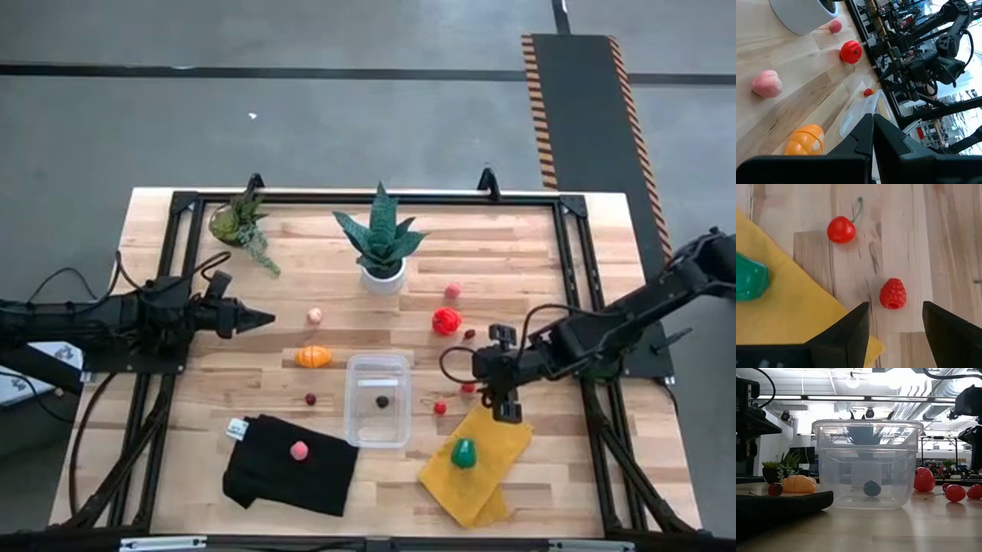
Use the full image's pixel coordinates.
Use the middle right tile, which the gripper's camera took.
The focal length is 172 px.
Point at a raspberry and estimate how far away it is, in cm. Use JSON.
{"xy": [893, 293], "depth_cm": 13.9}
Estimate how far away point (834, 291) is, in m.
0.162
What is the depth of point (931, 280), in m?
0.160
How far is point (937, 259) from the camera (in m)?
0.162
